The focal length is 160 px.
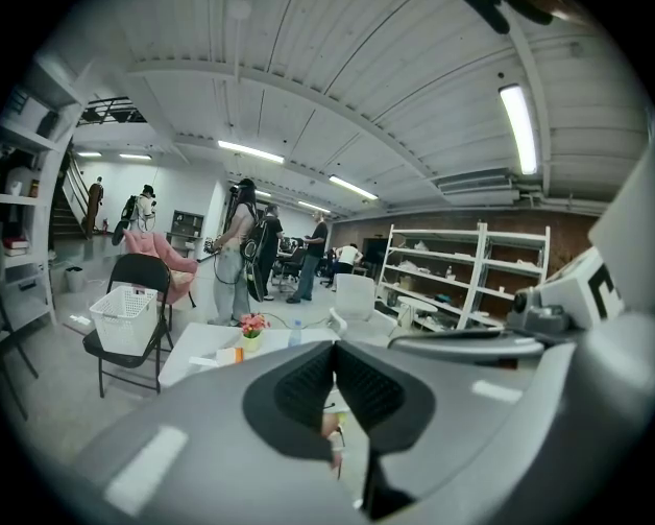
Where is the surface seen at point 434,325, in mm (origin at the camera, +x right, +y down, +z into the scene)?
(1844, 1090, 2297)

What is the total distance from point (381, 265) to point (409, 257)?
0.860 meters

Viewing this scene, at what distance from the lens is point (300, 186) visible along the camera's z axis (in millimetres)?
4707

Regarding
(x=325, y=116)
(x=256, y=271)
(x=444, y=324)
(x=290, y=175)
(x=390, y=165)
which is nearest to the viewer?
(x=256, y=271)

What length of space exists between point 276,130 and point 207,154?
249.0cm

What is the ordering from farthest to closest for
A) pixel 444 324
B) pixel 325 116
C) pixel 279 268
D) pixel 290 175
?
1. pixel 290 175
2. pixel 279 268
3. pixel 444 324
4. pixel 325 116

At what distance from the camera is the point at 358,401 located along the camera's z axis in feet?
0.241

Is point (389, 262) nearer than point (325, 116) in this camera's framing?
No

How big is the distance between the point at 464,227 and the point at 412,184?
1414 mm

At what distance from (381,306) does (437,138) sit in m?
3.179

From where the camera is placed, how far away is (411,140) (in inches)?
70.39

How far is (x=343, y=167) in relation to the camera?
10.131 ft

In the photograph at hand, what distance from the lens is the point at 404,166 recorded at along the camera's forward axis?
2.476m

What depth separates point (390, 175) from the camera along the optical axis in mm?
2935

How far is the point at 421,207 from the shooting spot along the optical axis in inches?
137.06

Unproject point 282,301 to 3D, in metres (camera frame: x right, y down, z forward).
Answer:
(-0.807, 0.687, 2.699)

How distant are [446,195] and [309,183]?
3.580 metres

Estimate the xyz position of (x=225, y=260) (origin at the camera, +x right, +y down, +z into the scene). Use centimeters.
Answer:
(-98.9, -2.0, 138.3)

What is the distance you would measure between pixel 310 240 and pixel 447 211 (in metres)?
3.077

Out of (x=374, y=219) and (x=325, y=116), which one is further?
(x=374, y=219)

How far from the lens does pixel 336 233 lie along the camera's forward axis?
6888 millimetres

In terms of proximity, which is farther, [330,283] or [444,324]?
[330,283]

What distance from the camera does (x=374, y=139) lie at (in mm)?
1767
